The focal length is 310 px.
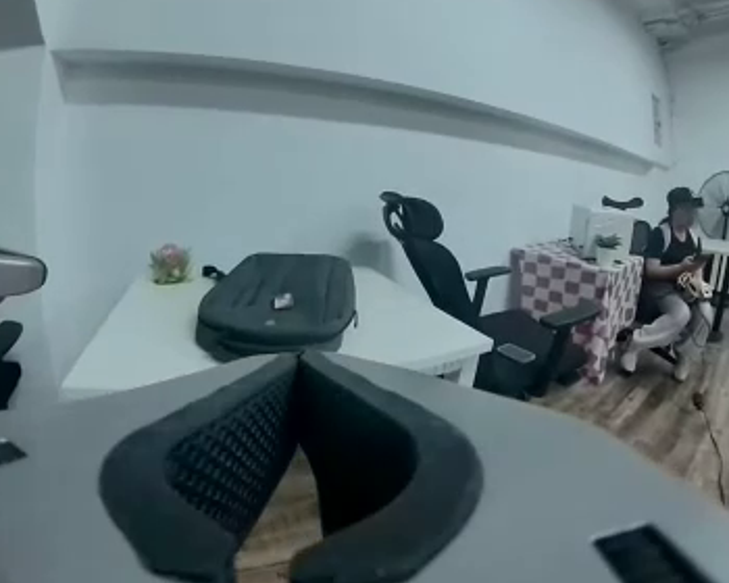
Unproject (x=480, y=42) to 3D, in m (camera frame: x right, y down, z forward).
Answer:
(0.615, -1.129, 1.183)

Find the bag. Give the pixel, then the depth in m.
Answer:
[273, 302], 0.705 m

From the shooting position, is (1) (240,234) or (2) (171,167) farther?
(1) (240,234)

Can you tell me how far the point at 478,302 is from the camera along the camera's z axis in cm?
163.8

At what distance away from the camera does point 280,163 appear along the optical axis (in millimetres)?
1089

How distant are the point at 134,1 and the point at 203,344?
3.454ft

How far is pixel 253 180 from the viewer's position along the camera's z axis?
1063 mm

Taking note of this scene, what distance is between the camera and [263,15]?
2.410 ft

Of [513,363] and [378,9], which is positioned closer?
[378,9]

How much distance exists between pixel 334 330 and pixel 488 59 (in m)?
1.488

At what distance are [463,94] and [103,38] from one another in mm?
1440

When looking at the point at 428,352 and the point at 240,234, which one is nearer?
the point at 428,352

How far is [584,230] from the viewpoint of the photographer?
1651mm

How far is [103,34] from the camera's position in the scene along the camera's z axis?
525 mm

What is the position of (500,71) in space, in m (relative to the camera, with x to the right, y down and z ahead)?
(0.738, -1.035, 1.293)

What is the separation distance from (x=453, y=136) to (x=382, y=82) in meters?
0.543

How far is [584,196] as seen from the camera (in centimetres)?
225.1

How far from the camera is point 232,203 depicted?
3.466ft
